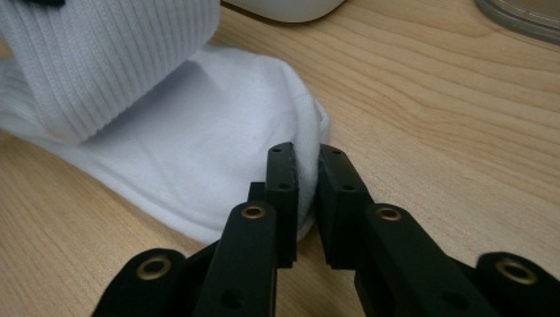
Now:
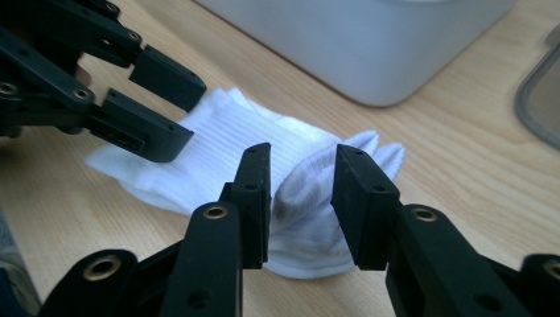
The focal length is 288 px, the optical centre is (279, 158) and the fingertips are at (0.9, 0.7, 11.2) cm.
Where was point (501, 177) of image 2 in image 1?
[460, 80]
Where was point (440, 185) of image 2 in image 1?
[383, 101]
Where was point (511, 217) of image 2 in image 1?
[475, 124]
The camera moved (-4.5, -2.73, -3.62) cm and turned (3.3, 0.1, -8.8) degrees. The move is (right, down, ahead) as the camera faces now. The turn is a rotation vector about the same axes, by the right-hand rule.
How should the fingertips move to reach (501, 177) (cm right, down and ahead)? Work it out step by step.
Same point in image 1: (460, 80)
Lens distortion: small
Without the rotation = (460, 80) rotated by (-3.3, -0.1, 8.8) degrees = (466, 126)
Disparity in y = 126 - 177 = -51 px
Pixels from centre = 126 - 158 = -32 px
Depth = (focal length * move down - pixels from centre * move ahead) / disparity = (288 * (-2.73) - (-32) * (-3.62)) / (-51) = (-786.24 - 115.84) / (-51) = -902.08 / (-51) = 17.7 cm
Right of the camera: about 13.8 cm
Down from the camera: about 1.2 cm
From the fingertips = (right, down, depth) - fingertips = (13.8, 1.2, 17.7) - (0.9, 0.7, 11.2) = (12.9, 0.5, 6.5) cm
Between the fingers? no
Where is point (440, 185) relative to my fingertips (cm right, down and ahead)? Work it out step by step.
Same point in image 1: (383, 101)
Lens distortion: small
Without the rotation = (383, 101) rotated by (-3.3, -0.1, 8.8) degrees = (388, 134)
Disparity in x = 388 - 440 = -52 px
Pixels from centre = 388 - 279 = 109 px
Depth = (focal length * move right - pixels from centre * move ahead) / disparity = (288 * (-4.5) - 109 * (-3.62)) / (-52) = (-1296 - (-394.58)) / (-52) = -901.42 / (-52) = 17.3 cm
Right of the camera = (x - centre x) * depth / focal length = (440 - 279) * 17.3 / 288 = 9.7 cm
Down from the camera = (y - centre y) * depth / focal length = (185 - 158) * 17.3 / 288 = 1.6 cm
From the fingertips = (right, down, depth) - fingertips = (9.7, 1.6, 17.3) - (0.9, 0.7, 11.2) = (8.8, 0.9, 6.1) cm
Between the fingers? no
